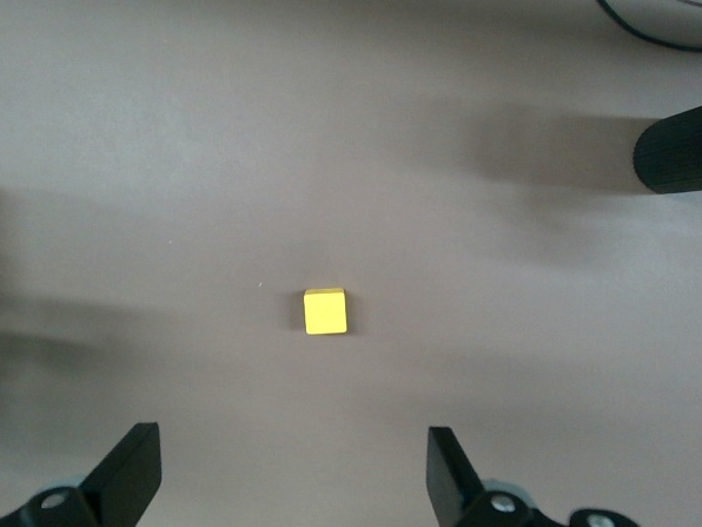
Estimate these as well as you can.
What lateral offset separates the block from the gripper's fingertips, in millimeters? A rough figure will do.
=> 12 to the right
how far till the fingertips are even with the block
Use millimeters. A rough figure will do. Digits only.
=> 393
